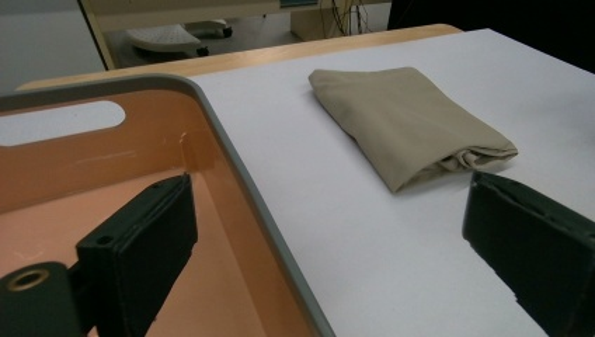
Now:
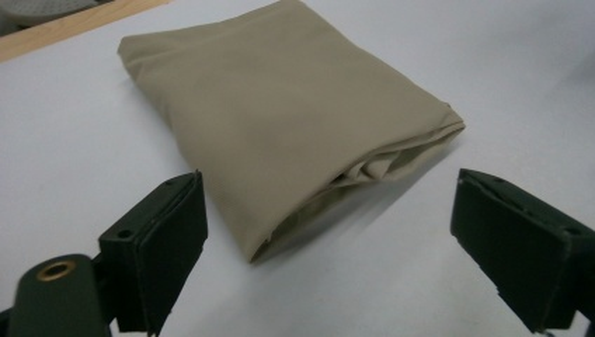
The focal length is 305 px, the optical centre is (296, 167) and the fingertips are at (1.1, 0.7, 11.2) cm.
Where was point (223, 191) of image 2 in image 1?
[388, 152]
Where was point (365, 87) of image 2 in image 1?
[458, 121]
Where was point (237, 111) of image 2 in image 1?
[389, 118]
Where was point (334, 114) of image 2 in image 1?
[444, 129]
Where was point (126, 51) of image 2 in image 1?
[317, 77]
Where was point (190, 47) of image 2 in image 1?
[356, 81]
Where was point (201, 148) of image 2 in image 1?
[371, 131]
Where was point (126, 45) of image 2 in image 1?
[317, 74]
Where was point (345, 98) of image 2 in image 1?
[448, 124]
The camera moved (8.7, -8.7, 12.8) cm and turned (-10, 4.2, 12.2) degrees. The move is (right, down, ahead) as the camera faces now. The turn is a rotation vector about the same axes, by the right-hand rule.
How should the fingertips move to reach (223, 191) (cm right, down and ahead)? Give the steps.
In image 1: (388, 152)
Lens distortion: small
Corrected for the turn = (388, 152) rotated by (10, -4.2, -12.2) degrees = (356, 82)
Disparity in x = 356 − 223 = 133 px
Pixels from centre = 356 − 296 = 60 px
Depth = (focal length × move right − pixels from centre × move ahead) ÷ disparity = (305 × 8.7 − 60 × 12.8) ÷ 133 = (2653.5 − 768) ÷ 133 = 1885.5 ÷ 133 = 14.2 cm
Right of the camera = (x − centre x) × depth ÷ focal length = (223 − 296) × 14.2 ÷ 305 = -3.4 cm
Down from the camera = (y − centre y) × depth ÷ focal length = (191 − 167) × 14.2 ÷ 305 = 1.1 cm
Offset = (right, down, depth) − fingertips = (-3.4, 1.1, 14.2) − (1.1, 0.7, 11.2) = (-4.5, 0.4, 3.0) cm
Between the fingers? no
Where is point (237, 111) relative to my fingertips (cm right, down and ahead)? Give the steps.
In image 1: (389, 118)
Lens distortion: small
Corrected for the turn = (389, 118) rotated by (10, -4.2, -12.2) degrees = (351, 46)
Disparity in x = 351 − 237 = 114 px
Pixels from centre = 351 − 296 = 55 px
Depth = (focal length × move right − pixels from centre × move ahead) ÷ disparity = (305 × 8.7 − 55 × 12.8) ÷ 114 = (2653.5 − 704) ÷ 114 = 1949.5 ÷ 114 = 17.1 cm
Right of the camera = (x − centre x) × depth ÷ focal length = (237 − 296) × 17.1 ÷ 305 = -3.3 cm
Down from the camera = (y − centre y) × depth ÷ focal length = (111 − 167) × 17.1 ÷ 305 = -3.1 cm
Offset = (right, down, depth) − fingertips = (-3.3, -3.1, 17.1) − (1.1, 0.7, 11.2) = (-4.4, -3.8, 5.9) cm
Between the fingers? no
